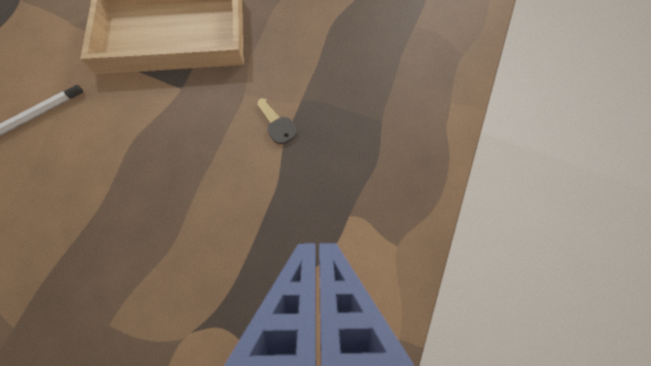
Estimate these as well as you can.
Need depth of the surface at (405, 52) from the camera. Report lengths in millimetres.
284mm, roughly.
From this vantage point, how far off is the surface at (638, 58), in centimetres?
Looks like 148.9cm.
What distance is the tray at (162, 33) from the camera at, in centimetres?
Estimated at 27.9cm.
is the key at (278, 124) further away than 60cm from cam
No.
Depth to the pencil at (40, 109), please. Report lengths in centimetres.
Roughly 24.7cm from the viewpoint.
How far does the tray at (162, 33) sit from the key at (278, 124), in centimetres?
It comes to 13.9cm.
